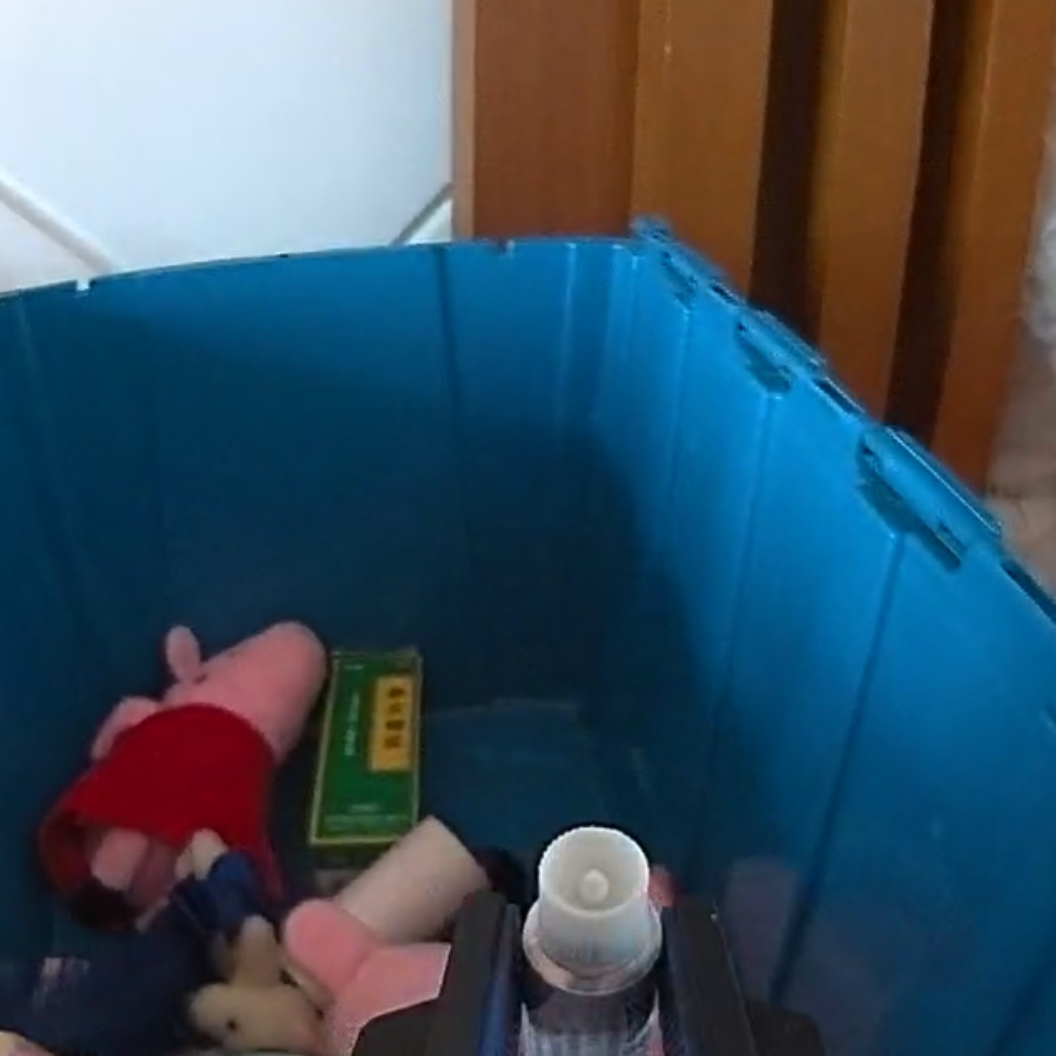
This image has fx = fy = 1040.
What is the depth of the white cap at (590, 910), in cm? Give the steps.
Actual size: about 1.4 cm
Endpoints: (537, 897), (662, 928)
Size in the image = sqrt((662 - 537)^2 + (928 - 897)^2) = 129 px
Distance from the camera = focal length * actual size / size in the image = 1040 * 1.4 / 129 = 11.3 cm
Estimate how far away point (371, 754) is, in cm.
52.3
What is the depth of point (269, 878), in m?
0.44
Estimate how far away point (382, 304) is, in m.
0.50
